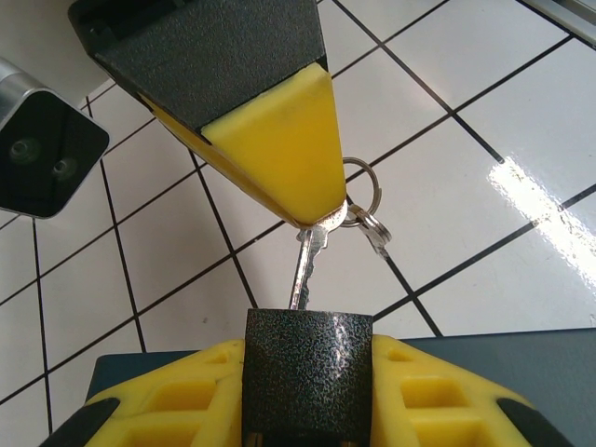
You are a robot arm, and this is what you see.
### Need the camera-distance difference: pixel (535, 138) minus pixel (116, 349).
about -5.6 cm

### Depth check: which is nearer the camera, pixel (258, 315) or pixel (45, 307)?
pixel (258, 315)

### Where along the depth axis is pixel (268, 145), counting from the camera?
about 9.2 cm

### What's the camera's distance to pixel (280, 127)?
about 9.0 cm

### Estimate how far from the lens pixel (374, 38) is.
about 33.0 cm

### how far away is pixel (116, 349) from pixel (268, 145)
about 28.2 cm

